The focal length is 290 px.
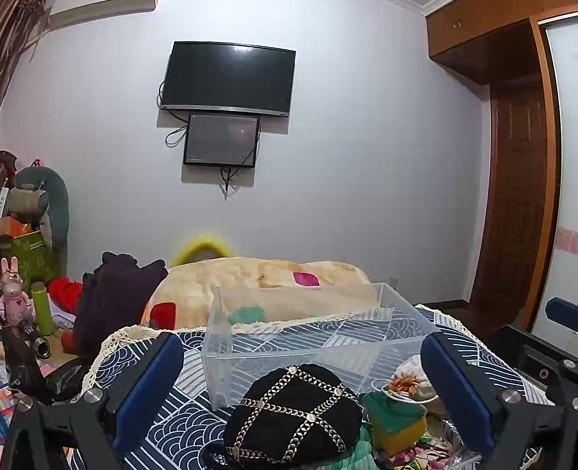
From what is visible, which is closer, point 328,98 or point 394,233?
point 328,98

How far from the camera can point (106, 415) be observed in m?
0.057

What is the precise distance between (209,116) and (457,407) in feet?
5.338

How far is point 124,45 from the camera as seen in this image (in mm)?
1280

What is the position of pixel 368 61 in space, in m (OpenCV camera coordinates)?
(0.536, -1.220, 1.677)

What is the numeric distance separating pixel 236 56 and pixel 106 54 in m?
0.863

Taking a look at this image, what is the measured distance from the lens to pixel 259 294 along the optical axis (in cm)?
40.8

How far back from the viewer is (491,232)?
2005 millimetres

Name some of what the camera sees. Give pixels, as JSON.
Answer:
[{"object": "cream blanket", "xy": [265, 283]}, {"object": "clear empty plastic bin", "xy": [302, 339]}]

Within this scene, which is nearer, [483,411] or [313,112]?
[483,411]

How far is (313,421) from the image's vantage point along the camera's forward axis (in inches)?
7.27

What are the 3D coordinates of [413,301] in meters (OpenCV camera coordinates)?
(0.995, 0.525, 2.103)

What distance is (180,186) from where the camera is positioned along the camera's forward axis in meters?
1.545

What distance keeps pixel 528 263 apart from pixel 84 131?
3.164 meters

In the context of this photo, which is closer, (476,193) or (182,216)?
(182,216)

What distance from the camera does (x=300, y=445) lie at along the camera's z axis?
168 millimetres

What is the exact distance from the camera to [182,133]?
1.493 meters

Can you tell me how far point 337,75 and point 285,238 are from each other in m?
1.119
